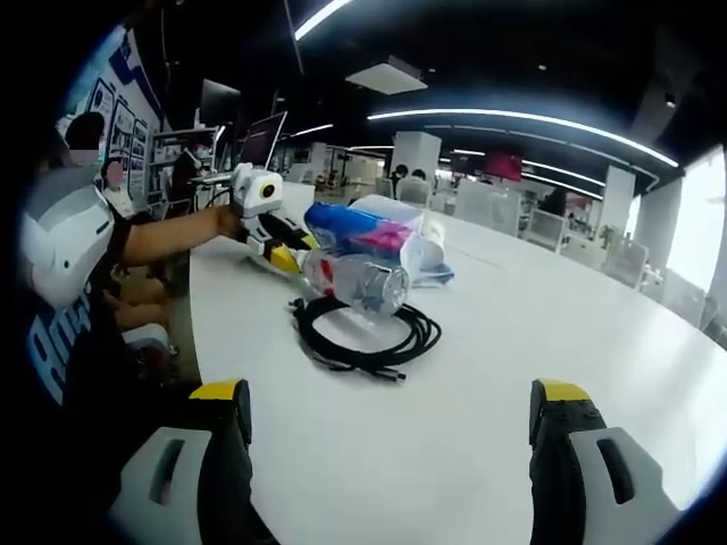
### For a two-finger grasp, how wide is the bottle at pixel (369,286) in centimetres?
5.4

